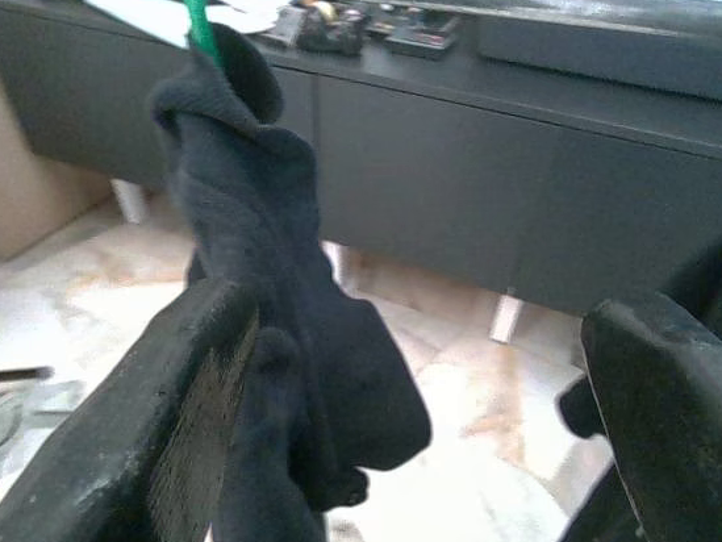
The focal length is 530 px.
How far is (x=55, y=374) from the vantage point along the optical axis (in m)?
1.06

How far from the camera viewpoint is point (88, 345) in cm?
112.1

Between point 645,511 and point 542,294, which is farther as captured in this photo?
point 542,294

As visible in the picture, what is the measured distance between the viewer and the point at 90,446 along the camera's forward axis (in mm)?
57

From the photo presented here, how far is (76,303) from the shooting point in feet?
4.01

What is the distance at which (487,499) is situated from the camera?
2.780ft

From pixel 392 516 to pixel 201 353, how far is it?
0.86 m

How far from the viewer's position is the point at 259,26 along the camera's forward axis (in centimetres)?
88.2

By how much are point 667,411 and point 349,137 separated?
2.788ft

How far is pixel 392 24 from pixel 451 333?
614 mm

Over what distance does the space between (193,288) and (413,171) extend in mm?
799

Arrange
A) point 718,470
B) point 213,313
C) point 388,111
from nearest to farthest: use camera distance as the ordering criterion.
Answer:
point 718,470, point 213,313, point 388,111

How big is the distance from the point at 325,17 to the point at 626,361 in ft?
2.90

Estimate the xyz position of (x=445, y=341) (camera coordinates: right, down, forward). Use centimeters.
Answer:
(18.0, 15.2, 111.1)

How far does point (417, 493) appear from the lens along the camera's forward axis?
2.826 feet

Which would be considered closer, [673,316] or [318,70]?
[673,316]

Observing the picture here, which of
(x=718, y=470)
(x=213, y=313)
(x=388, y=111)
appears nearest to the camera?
(x=718, y=470)

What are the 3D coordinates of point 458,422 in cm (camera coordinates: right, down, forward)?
(18.1, 28.4, 96.0)

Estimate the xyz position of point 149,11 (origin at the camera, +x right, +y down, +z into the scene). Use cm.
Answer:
(-35.6, -43.7, 91.3)

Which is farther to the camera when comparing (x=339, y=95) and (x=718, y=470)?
(x=339, y=95)

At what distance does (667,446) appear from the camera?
0.07 m

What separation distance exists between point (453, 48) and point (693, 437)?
0.90 metres

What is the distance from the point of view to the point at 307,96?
87.1cm
